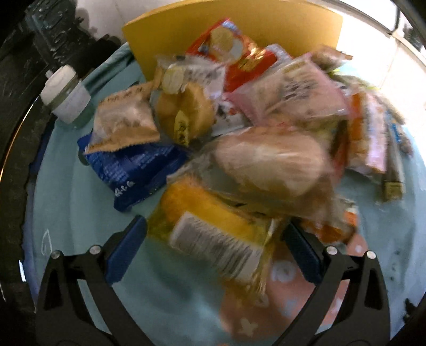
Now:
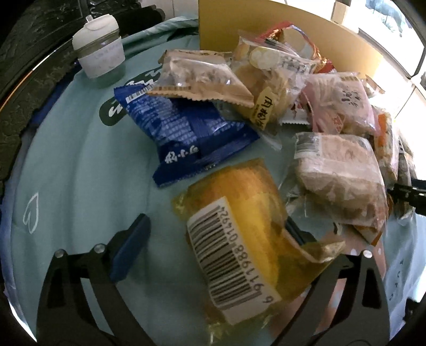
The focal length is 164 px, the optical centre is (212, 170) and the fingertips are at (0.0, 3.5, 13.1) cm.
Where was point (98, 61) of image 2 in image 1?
[67, 109]
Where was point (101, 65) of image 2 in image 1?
[71, 112]
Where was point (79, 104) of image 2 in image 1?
[65, 147]
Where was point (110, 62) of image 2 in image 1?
[77, 107]
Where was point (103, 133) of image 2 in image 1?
[83, 173]
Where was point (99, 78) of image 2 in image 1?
[74, 122]
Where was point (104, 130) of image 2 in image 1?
[83, 170]
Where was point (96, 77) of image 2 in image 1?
[71, 122]
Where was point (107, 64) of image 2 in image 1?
[76, 109]
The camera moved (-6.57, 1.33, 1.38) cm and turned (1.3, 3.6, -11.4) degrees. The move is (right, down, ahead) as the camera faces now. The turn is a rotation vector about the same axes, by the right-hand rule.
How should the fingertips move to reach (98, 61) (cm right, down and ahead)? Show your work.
Same point in image 1: (67, 109)
Lens distortion: too large to triangulate
Depth ≈ 15.9 cm
Right of the camera ≈ -17.0 cm
Down from the camera ≈ -16.3 cm
From the fingertips = (right, down, depth) − fingertips = (-17.0, -16.3, 15.9) − (0.0, 3.5, 13.1) = (-17.0, -19.8, 2.8) cm
Between the fingers? no
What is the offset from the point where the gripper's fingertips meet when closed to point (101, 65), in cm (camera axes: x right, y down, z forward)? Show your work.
Same point in image 1: (71, 112)
Lens distortion: too large to triangulate
Depth ≈ 16.9 cm
Right of the camera ≈ -16.9 cm
Down from the camera ≈ -16.0 cm
From the fingertips = (right, down, depth) − fingertips = (-16.9, -16.0, 16.9) − (0.0, 3.5, 13.1) = (-16.9, -19.5, 3.8) cm
Between the fingers? no
